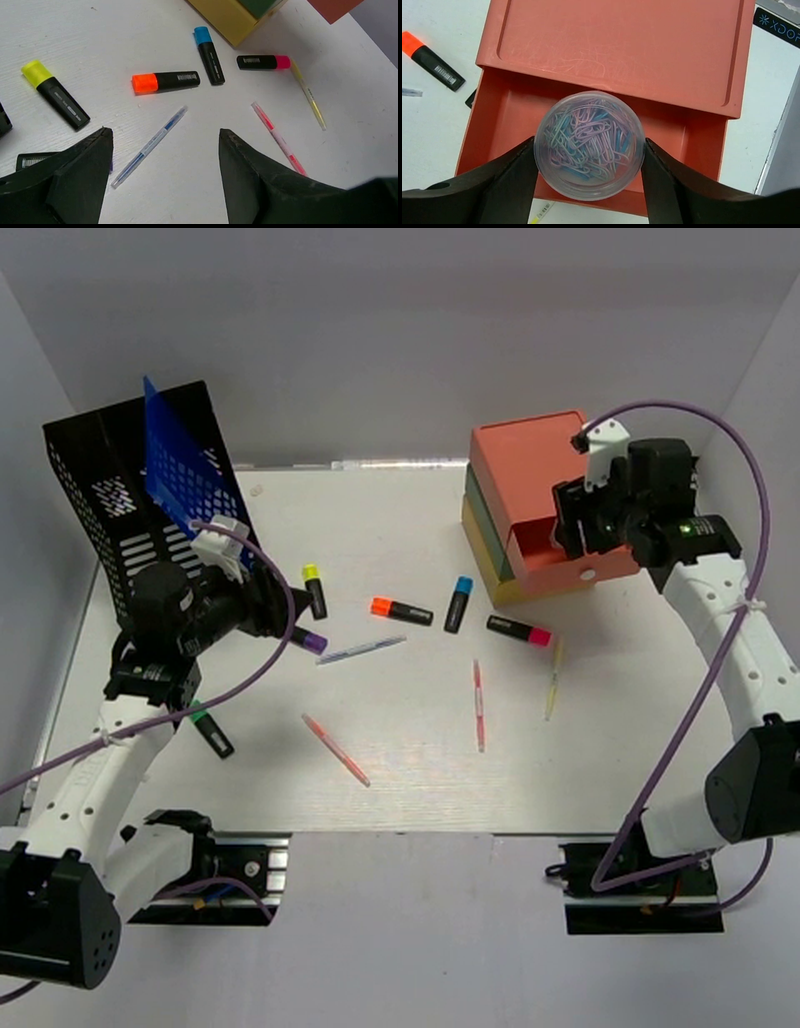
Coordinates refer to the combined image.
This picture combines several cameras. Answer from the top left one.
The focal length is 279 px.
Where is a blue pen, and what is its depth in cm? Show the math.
Location: (150, 145)
Edge pixels: (113, 187), (186, 106)
Size in the image = √((186 - 113)² + (187 - 106)²) = 109 px
Real size ≈ 15.5 cm
Depth = focal length · real size / size in the image = 279 · 15.5 / 109 = 39.7 cm
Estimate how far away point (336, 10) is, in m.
0.351
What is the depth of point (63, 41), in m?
0.398
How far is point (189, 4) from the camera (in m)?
0.511
